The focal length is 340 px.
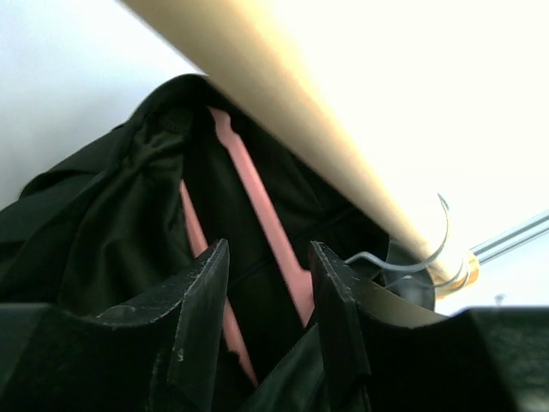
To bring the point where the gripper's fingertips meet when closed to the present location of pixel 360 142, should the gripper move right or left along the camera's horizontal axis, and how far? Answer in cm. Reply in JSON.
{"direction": "right", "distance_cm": 3.1}

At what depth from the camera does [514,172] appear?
635 mm

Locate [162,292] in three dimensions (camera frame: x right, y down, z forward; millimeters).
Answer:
(-30, 22, 89)

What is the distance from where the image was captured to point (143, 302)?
0.266ft

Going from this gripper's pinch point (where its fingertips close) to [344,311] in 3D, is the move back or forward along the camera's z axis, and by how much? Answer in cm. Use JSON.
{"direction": "back", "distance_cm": 6.3}

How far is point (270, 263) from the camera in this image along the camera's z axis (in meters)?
0.207

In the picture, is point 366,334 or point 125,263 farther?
point 125,263

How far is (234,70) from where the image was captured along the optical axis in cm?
8.2

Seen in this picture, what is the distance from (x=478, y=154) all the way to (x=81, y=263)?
0.632m

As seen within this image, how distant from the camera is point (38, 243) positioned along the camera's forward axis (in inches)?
6.99

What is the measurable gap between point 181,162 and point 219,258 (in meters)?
0.135

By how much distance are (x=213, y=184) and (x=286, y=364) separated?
12.6 cm

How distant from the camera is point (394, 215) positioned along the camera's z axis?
0.505 feet

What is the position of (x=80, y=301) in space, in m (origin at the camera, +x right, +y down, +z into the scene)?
(-0.115, 0.054, 0.195)

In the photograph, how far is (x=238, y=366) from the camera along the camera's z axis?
0.194m

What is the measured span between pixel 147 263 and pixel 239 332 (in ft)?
0.241

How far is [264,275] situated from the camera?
20.6 centimetres

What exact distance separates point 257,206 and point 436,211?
0.344 ft

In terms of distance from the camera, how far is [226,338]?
202 millimetres

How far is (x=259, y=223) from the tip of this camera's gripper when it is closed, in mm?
69

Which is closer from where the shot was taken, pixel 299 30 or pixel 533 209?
pixel 299 30

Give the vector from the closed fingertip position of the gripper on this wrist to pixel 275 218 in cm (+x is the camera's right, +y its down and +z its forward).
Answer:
(0.2, -1.3, 6.3)

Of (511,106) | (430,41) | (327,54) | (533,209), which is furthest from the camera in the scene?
(533,209)

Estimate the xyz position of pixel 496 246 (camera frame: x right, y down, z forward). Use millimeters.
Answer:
(475, 81, 713)

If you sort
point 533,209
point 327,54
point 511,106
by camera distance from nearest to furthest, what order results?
point 327,54, point 511,106, point 533,209

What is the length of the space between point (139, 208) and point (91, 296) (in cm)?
6.2

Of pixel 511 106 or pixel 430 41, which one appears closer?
pixel 430 41
